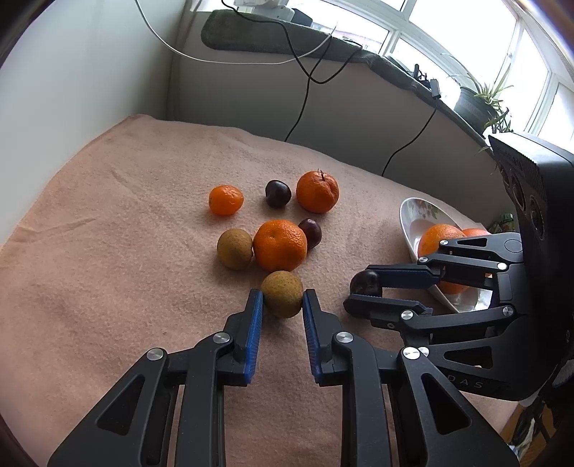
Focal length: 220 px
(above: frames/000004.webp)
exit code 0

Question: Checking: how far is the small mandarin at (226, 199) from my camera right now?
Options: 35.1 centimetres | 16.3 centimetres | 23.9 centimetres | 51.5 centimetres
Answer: 16.3 centimetres

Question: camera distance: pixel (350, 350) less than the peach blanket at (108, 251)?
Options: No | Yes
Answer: Yes

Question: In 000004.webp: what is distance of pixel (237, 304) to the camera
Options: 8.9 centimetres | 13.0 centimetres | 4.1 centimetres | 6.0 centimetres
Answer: 13.0 centimetres

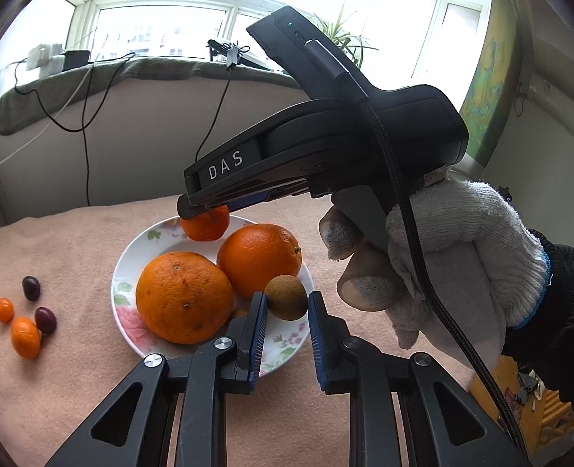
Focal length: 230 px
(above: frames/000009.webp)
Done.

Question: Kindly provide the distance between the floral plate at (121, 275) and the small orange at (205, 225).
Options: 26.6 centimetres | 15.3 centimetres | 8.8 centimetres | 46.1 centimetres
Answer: 8.8 centimetres

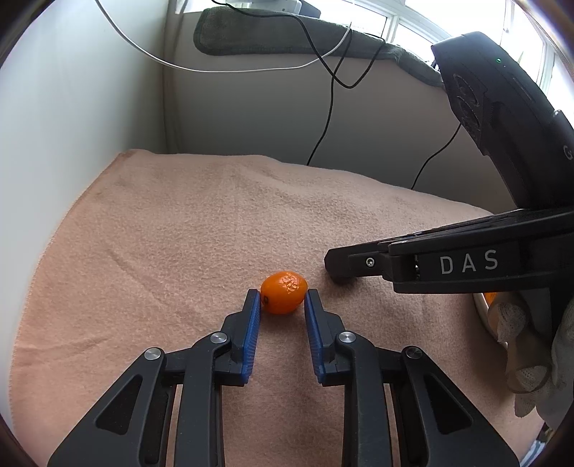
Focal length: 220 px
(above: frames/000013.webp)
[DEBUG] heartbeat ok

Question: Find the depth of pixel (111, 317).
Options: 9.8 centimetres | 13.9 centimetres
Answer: 9.8 centimetres

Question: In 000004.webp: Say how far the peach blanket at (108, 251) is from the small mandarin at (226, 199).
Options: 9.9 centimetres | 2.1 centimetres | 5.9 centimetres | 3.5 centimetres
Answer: 9.9 centimetres

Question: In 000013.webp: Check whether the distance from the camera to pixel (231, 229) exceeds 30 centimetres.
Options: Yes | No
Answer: No

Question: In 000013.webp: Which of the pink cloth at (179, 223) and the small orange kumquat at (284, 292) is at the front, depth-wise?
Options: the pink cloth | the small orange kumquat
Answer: the small orange kumquat

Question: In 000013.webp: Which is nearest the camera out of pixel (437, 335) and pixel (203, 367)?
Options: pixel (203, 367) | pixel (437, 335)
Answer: pixel (203, 367)

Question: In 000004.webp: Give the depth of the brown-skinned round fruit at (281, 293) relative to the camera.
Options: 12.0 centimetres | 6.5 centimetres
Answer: 12.0 centimetres

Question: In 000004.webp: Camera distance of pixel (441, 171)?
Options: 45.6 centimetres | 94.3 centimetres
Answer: 45.6 centimetres

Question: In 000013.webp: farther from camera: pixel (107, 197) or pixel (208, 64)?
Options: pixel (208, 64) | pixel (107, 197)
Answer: pixel (208, 64)

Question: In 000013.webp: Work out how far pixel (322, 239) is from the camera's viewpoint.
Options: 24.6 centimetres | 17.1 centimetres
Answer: 17.1 centimetres

